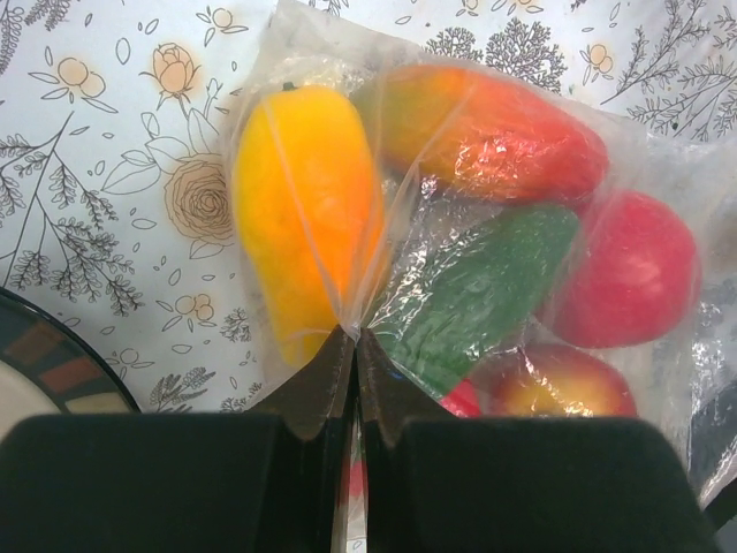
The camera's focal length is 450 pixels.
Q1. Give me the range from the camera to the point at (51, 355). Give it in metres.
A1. Estimated at 0.181 metres.

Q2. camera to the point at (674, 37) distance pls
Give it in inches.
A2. Maybe 9.6 inches.

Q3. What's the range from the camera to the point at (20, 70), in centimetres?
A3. About 17.5 centimetres.

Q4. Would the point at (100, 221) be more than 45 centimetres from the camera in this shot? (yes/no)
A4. No

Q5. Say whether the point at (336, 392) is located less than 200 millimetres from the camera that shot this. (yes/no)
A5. Yes

